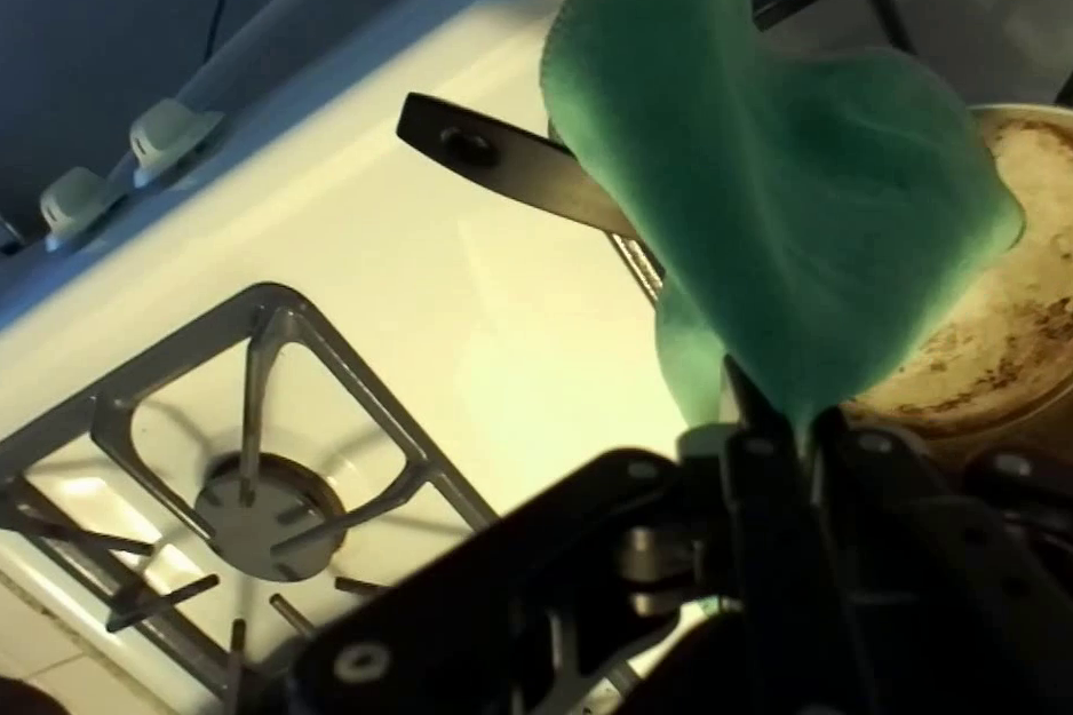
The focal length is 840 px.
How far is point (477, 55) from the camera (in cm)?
32.3
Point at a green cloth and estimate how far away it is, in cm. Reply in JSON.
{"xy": [797, 175], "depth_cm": 17.1}
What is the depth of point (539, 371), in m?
0.40
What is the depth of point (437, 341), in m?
0.40
